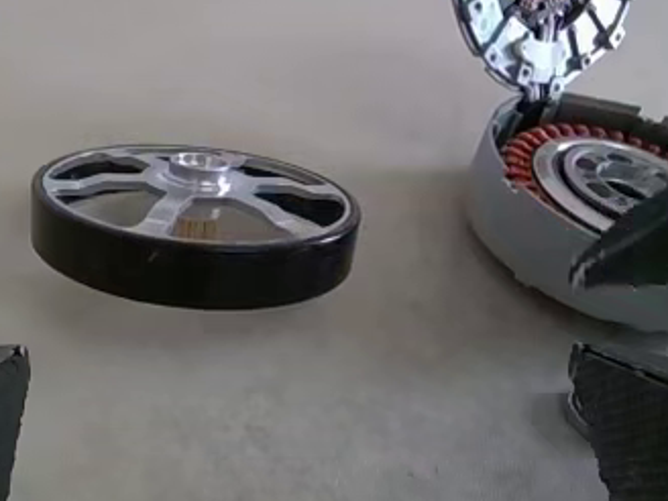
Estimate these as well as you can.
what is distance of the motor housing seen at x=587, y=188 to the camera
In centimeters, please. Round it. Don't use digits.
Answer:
Twenty-four centimetres
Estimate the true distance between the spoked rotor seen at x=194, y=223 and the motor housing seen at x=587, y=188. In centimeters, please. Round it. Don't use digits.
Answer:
Twelve centimetres
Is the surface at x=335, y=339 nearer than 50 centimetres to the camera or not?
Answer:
Yes
